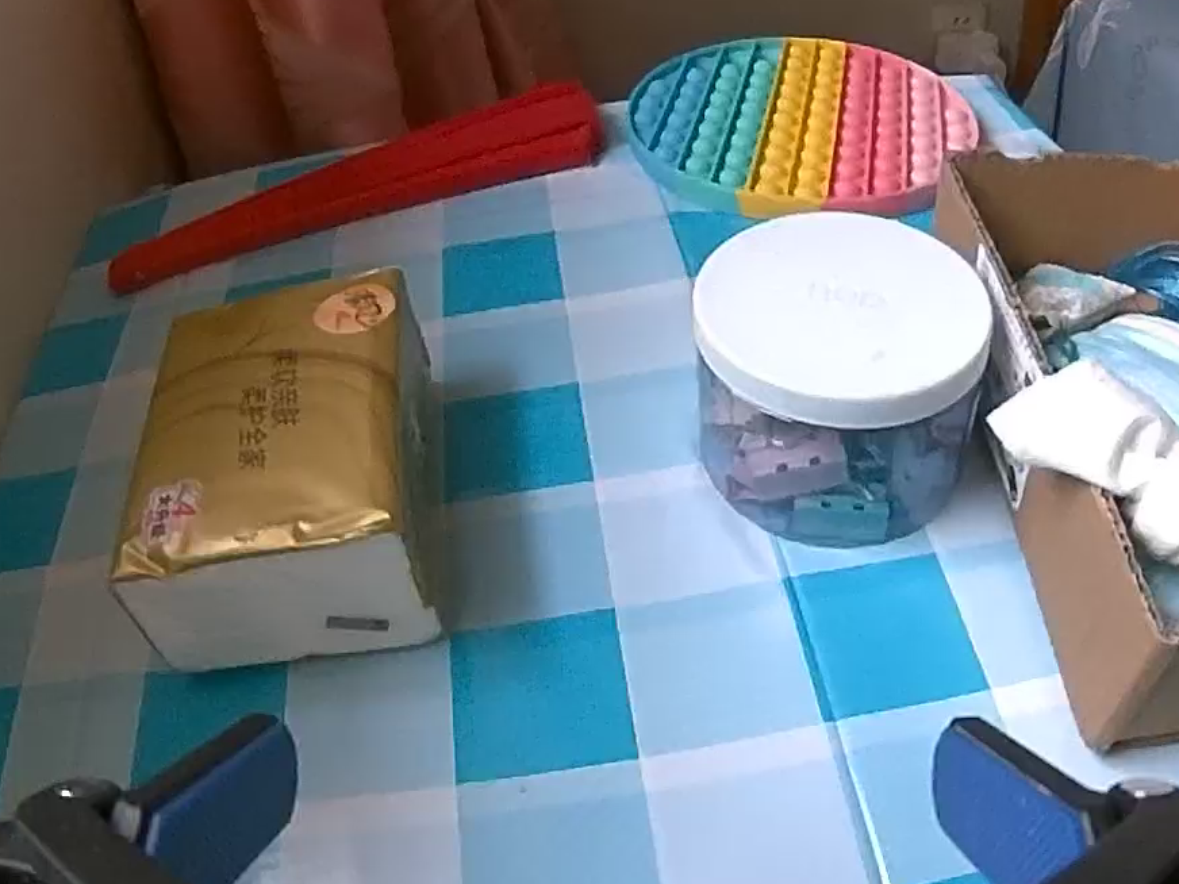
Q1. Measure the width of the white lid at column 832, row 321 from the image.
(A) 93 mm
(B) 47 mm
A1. A

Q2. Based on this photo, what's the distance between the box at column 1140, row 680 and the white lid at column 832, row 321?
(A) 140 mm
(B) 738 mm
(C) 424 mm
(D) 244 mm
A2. A

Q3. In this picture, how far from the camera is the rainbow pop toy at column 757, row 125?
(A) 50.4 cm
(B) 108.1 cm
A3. A

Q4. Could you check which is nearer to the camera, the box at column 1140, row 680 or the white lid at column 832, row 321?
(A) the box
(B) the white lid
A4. A

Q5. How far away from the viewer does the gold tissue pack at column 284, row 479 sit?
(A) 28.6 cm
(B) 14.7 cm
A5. A

